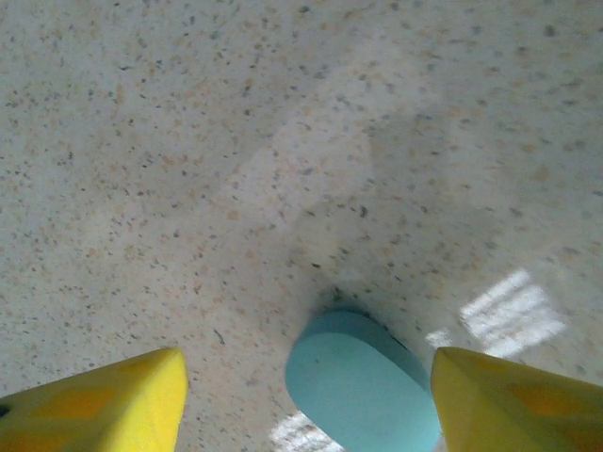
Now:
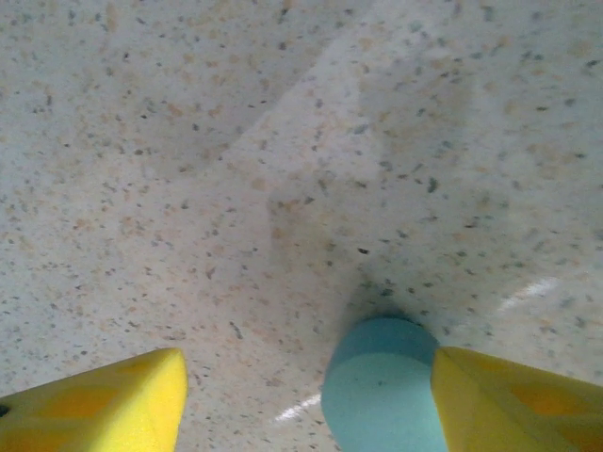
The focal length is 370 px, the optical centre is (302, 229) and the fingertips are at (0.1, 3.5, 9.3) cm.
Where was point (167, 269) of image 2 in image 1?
[162, 287]
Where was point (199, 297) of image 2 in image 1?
[189, 309]
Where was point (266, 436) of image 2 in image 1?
[247, 432]
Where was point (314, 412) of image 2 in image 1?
[287, 406]
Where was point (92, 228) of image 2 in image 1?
[102, 255]
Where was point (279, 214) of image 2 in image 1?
[250, 238]
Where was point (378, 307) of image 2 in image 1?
[329, 309]
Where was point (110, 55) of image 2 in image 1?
[119, 120]
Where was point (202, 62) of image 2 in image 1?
[188, 125]
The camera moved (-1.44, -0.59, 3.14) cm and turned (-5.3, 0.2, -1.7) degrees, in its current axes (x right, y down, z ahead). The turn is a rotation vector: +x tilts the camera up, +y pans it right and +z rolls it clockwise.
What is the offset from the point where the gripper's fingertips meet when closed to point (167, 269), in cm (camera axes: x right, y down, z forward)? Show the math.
Same point in image 1: (162, 287)
Lens distortion: small
Without the rotation = (162, 287) rotated by (5.3, -0.2, 1.7) degrees = (161, 248)
Parallax in y = 248 - 269 = -21 px
Pixels from centre = 248 - 229 = 19 px
Depth = (focal length * move down - pixels from centre * move ahead) / parallax = (370 * (-0.59) - 19 * 3.14) / (-21) = (-218.3 - 59.66) / (-21) = -277.96 / (-21) = 13.2 cm
Right of the camera = (x - centre x) * depth / focal length = (167 - 302) * 13.2 / 370 = -4.8 cm
Down from the camera = (y - centre y) * depth / focal length = (269 - 229) * 13.2 / 370 = 1.4 cm
From the fingertips = (right, down, depth) - fingertips = (-4.8, 1.4, 13.2) - (0.1, 3.5, 9.3) = (-4.9, -2.1, 3.9) cm
Between the fingers? no
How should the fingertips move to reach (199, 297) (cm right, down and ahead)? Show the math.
Same point in image 1: (189, 309)
Lens distortion: small
Without the rotation = (189, 309) rotated by (5.3, -0.2, 1.7) degrees = (188, 271)
Parallax in y = 271 - 297 = -26 px
Pixels from centre = 271 - 229 = 42 px
Depth = (focal length * move down - pixels from centre * move ahead) / parallax = (370 * (-0.59) - 42 * 3.14) / (-26) = (-218.3 - 131.88) / (-26) = -350.18 / (-26) = 13.5 cm
Right of the camera = (x - centre x) * depth / focal length = (199 - 302) * 13.5 / 370 = -3.8 cm
Down from the camera = (y - centre y) * depth / focal length = (297 - 229) * 13.5 / 370 = 2.5 cm
From the fingertips = (right, down, depth) - fingertips = (-3.8, 2.5, 13.5) - (0.1, 3.5, 9.3) = (-3.9, -1.0, 4.2) cm
Between the fingers? no
